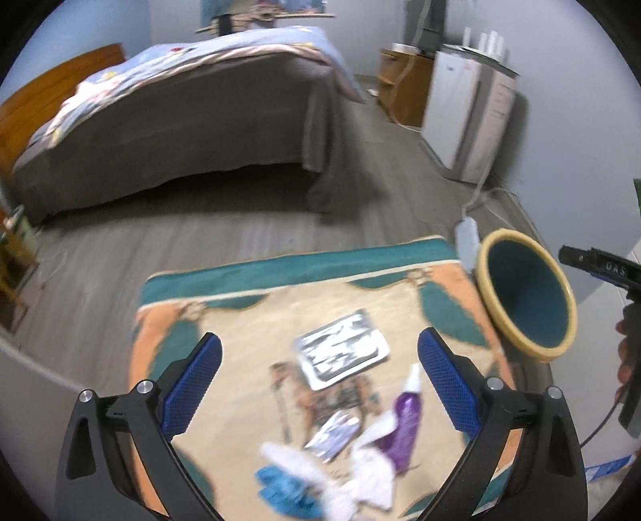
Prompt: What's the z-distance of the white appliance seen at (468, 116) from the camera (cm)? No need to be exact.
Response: Around 71 centimeters

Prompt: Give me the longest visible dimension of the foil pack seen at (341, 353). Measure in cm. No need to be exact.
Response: Around 11 centimeters

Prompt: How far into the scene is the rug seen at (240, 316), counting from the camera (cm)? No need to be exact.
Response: Around 30 centimeters

